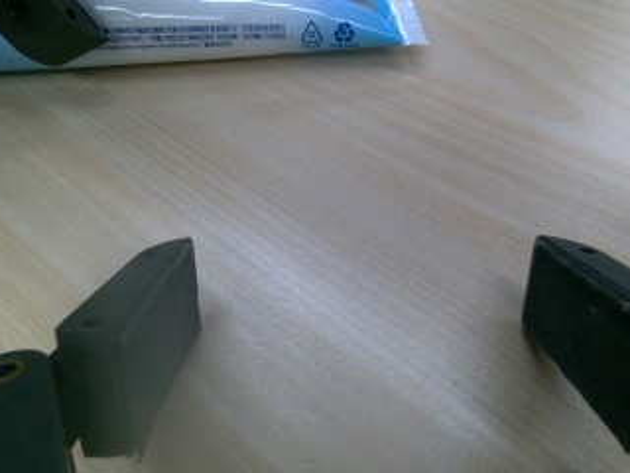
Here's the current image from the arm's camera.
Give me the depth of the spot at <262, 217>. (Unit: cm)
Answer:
Roughly 11.7cm
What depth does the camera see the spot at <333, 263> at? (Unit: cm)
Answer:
Roughly 10.9cm
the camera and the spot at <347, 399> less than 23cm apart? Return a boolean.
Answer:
True
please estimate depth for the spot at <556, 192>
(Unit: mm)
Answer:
Roughly 119mm
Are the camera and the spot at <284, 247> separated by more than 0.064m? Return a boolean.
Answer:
True
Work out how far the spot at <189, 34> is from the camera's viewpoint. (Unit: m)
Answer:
Roughly 0.137m
